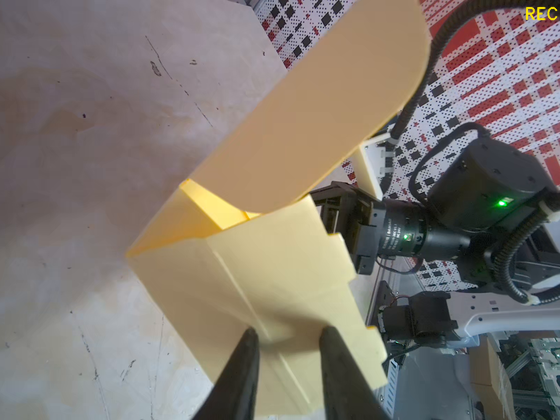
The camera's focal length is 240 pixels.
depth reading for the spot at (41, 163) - 0.226 m
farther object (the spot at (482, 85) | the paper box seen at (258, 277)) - the spot at (482, 85)
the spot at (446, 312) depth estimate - 0.412 m
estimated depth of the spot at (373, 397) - 0.062 m
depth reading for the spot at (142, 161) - 0.288 m
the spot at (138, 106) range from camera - 0.307 m
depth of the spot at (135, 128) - 0.295 m
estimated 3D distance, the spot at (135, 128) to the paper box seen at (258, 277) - 0.290 m
